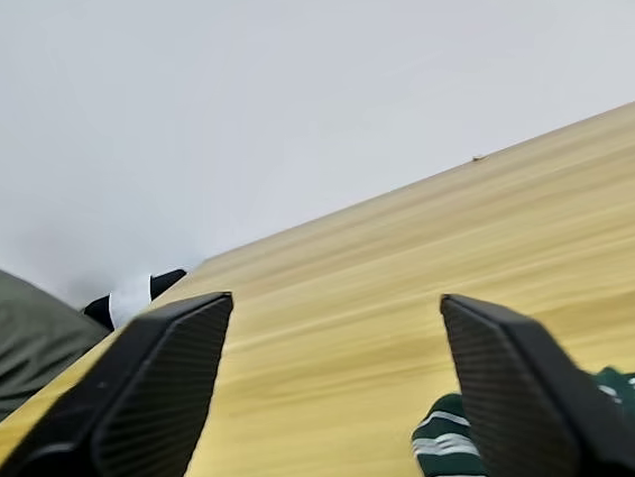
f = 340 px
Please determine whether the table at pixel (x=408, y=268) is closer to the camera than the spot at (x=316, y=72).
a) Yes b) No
a)
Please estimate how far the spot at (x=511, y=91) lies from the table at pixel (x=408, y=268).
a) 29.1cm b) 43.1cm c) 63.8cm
b)
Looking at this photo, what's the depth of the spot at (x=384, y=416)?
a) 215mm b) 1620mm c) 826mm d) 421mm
a)
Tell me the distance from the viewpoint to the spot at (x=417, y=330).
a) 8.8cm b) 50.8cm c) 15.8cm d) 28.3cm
d)
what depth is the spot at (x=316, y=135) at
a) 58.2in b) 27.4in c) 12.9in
b)
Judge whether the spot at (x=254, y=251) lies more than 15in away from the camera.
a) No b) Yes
b)
